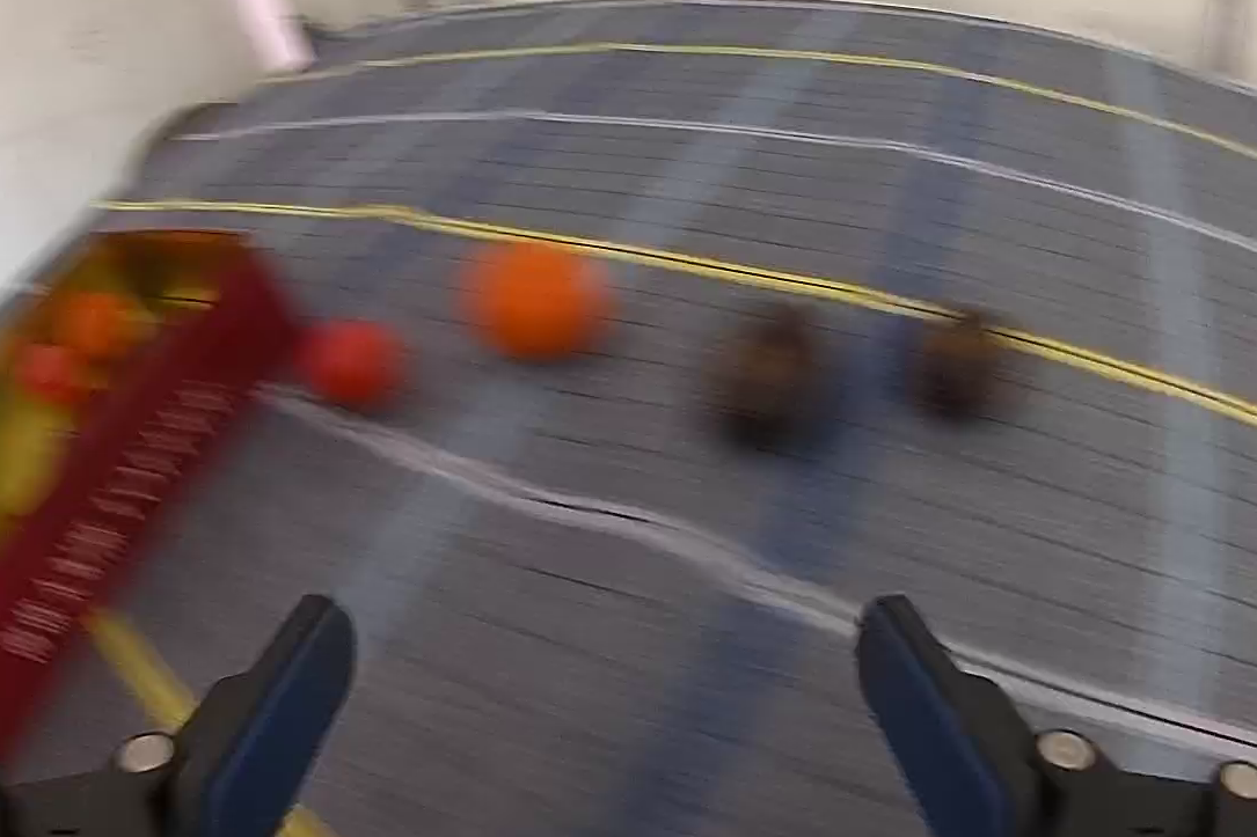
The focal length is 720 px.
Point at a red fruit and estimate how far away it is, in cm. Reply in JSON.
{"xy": [353, 362], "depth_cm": 22.3}
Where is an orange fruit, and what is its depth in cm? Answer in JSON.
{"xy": [534, 300], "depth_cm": 21.9}
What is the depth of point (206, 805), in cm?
6.1
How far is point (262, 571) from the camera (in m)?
0.200
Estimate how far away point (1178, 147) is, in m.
0.261
